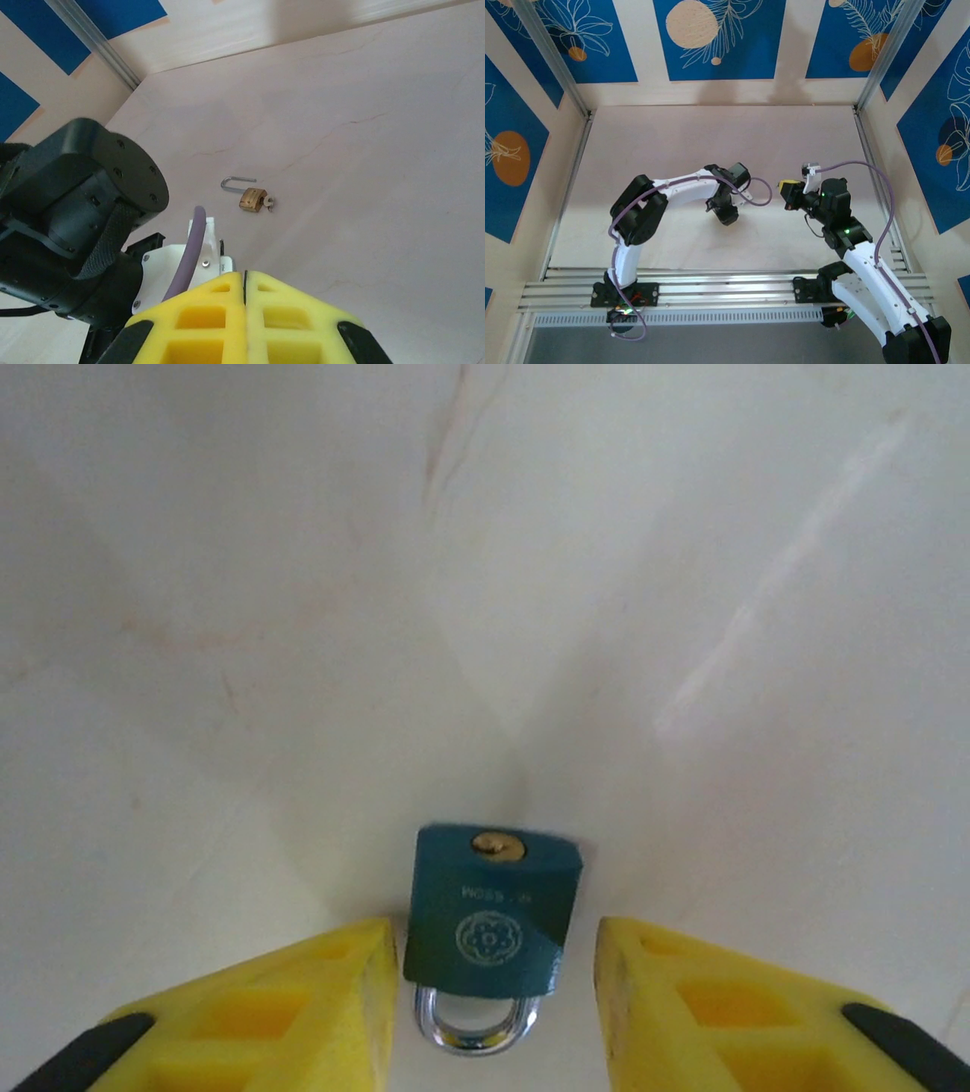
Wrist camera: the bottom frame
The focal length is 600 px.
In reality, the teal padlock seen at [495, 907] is 23 mm wide.
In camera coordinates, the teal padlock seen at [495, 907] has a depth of 86 mm.
